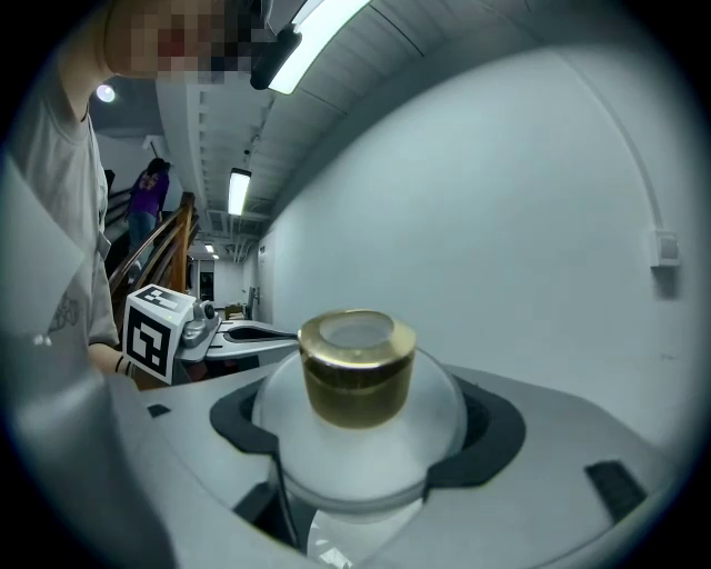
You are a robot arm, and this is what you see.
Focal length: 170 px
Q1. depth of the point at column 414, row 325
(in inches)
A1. 24.1 inches.

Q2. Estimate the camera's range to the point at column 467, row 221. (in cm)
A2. 45.9 centimetres.

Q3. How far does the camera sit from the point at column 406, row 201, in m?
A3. 0.638 metres.

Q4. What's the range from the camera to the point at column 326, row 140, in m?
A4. 1.189 metres.

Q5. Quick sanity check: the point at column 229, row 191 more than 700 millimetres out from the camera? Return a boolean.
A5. True

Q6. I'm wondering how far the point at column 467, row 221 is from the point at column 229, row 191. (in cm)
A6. 223.1 centimetres.

